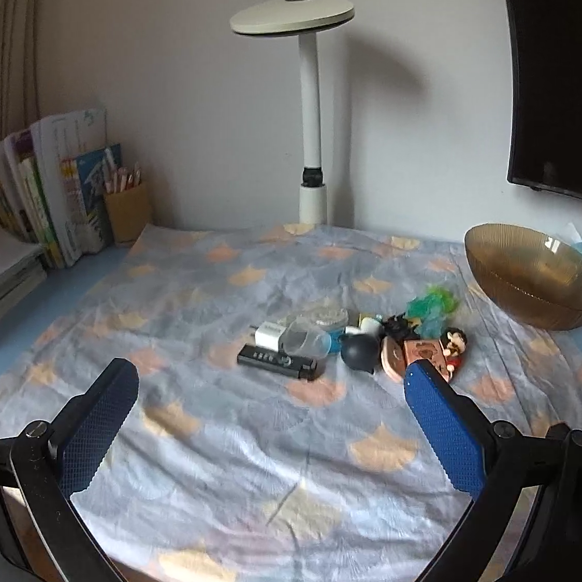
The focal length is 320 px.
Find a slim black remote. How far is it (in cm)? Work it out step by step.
Position in the image: (278, 361)
Edge pixels: (238, 353), (316, 371)
Size in pixels = √((316 − 238)² + (371 − 353)²) = 80 px
Physical size ≈ 8.4 cm
Distance from the camera = focal length × physical size / size in pixels = 320 × 8.4 / 80 = 33.6 cm
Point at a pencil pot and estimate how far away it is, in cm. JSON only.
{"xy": [128, 214], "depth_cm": 59.9}
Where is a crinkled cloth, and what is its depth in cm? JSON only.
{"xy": [221, 452], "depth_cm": 23.2}
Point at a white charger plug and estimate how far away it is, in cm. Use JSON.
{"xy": [270, 335], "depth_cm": 33.0}
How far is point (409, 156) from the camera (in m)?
0.51
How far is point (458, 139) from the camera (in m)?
0.47
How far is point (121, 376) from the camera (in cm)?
9.4
